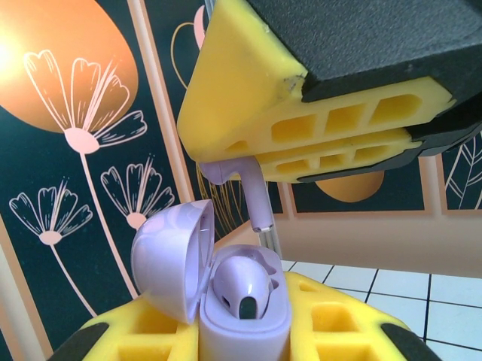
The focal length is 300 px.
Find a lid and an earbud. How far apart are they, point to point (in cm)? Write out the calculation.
Lid: at (173, 246), depth ≈ 7.1 cm
Earbud: at (242, 282), depth ≈ 7.2 cm
Offset across the image ≈ 1.9 cm
Depth offset = 7.2 - 7.1 = 0.1 cm
Straight-line distance = sqrt(offset across the image^2 + depth offset^2) = sqrt(1.9^2 + 0.1^2) = 1.9 cm
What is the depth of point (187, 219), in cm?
7.9
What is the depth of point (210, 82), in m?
0.073
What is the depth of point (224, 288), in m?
0.074
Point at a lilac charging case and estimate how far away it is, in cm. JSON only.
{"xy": [175, 266], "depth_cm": 6.9}
